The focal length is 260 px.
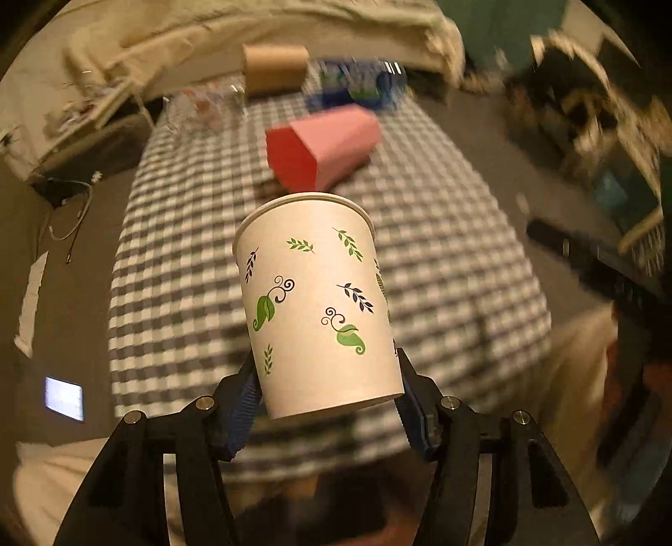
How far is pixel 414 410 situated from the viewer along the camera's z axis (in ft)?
0.24

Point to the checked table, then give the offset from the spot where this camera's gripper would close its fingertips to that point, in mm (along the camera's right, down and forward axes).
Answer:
(441,294), offset (87, -30, 53)

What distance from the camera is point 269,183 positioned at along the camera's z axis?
0.22 metres

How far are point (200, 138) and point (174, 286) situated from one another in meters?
0.20

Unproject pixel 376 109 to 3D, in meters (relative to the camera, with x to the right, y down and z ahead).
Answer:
(0.068, -0.240, 0.284)

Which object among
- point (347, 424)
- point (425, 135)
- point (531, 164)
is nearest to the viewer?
point (347, 424)

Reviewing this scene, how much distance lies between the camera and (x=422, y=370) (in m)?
0.16

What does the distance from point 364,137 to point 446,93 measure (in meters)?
1.67

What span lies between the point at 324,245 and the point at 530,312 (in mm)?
206

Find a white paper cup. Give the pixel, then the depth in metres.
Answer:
(315, 303), 0.085 metres

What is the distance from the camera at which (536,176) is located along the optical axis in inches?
41.12

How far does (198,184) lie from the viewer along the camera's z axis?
222 millimetres

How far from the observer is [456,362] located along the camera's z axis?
0.16m

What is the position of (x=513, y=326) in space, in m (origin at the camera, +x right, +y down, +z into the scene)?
(0.155, 0.033, 0.173)

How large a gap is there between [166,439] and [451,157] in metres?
0.34

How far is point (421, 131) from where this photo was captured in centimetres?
26.7

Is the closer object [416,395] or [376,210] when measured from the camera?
[416,395]

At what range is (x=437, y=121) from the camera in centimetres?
114.1

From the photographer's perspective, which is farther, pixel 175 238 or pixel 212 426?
pixel 175 238
